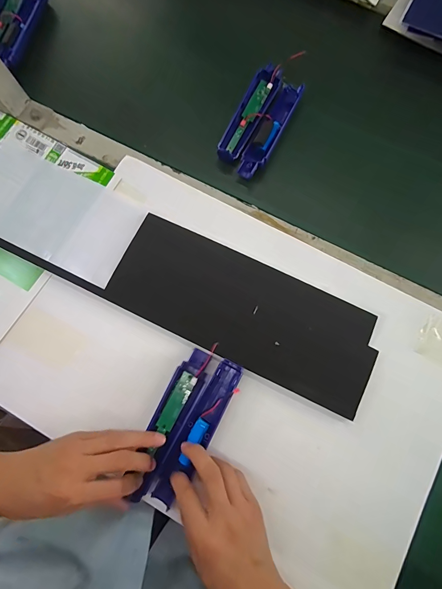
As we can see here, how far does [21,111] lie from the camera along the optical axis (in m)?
0.47

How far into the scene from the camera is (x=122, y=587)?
303 mm

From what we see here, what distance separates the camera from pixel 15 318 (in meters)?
0.40

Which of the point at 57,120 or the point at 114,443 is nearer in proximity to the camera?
the point at 114,443

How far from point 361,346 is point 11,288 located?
0.46m

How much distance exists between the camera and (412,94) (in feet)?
1.50

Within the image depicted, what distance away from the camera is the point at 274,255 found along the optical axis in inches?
16.92

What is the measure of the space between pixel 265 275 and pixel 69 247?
272mm

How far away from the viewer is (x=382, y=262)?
0.48 metres

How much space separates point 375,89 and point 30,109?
0.53m

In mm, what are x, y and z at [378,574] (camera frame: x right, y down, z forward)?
(176, 314, 348)

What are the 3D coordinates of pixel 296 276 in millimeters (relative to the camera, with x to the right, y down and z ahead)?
(104, -25, 429)

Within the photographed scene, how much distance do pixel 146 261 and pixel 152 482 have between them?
266mm

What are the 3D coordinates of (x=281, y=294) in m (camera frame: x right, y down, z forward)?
(0.085, 0.000, 0.440)

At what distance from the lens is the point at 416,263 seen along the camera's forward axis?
0.45 m

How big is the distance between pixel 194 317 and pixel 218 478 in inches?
7.99

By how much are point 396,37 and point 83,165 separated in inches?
20.31

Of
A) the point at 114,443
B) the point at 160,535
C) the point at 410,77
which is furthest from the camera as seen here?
the point at 410,77

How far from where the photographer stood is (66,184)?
441 mm

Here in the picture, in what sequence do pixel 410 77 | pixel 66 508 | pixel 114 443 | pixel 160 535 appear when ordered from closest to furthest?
1. pixel 66 508
2. pixel 114 443
3. pixel 160 535
4. pixel 410 77

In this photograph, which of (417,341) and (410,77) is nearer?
(417,341)

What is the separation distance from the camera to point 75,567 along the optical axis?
0.32 m

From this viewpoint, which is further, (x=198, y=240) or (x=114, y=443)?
(x=198, y=240)
